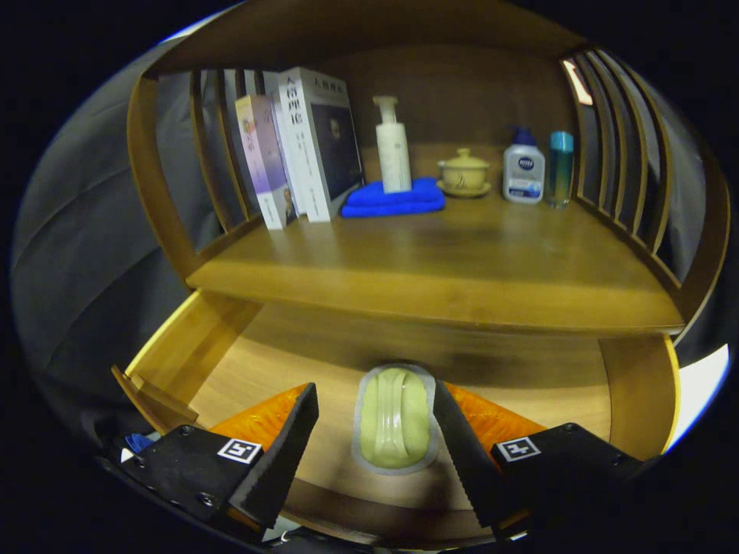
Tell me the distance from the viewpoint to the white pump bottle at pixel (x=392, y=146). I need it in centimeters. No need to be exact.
32cm.

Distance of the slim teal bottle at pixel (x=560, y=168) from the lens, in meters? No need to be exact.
0.25m.

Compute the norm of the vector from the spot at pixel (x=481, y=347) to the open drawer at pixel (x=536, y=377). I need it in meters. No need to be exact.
0.08m.

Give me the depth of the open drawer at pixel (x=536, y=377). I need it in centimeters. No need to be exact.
20cm.

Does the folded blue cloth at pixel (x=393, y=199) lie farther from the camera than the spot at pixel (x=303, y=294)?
Yes.

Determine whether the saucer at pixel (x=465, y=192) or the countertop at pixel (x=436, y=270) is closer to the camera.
The countertop.

